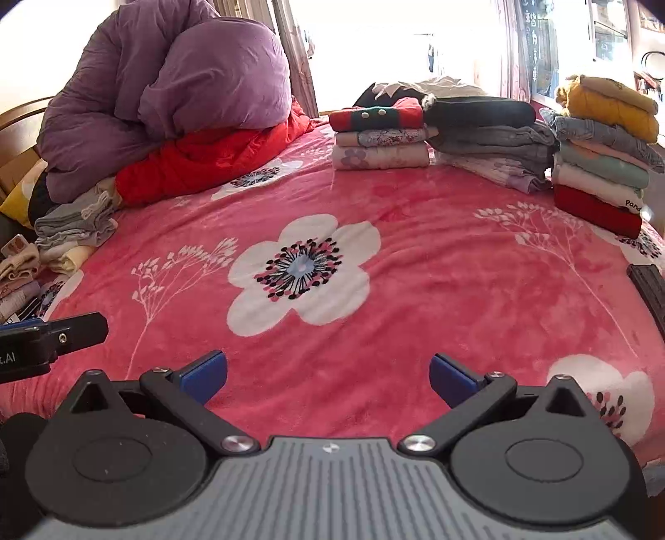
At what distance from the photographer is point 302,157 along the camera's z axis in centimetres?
75.1

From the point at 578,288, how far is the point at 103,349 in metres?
0.63

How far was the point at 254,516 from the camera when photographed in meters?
0.04

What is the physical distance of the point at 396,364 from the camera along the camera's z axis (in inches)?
11.03

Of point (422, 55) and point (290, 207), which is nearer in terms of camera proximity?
point (290, 207)

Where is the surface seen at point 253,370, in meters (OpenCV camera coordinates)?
(-0.077, 0.090, 0.297)

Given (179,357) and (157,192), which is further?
(157,192)

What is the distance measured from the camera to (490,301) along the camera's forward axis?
31.2 centimetres

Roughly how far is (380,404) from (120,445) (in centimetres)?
23.5

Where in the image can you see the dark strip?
(651, 290)

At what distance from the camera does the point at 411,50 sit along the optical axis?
2.54 metres

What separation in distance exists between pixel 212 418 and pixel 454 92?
50.05 inches

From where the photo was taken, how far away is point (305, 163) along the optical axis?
710 mm

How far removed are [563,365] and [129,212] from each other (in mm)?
907

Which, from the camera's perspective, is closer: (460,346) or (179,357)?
(460,346)

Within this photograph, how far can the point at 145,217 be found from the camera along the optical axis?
631 millimetres

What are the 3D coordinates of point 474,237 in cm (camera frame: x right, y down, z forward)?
(19.9, -5.9, 38.9)

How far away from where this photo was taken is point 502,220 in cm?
40.9
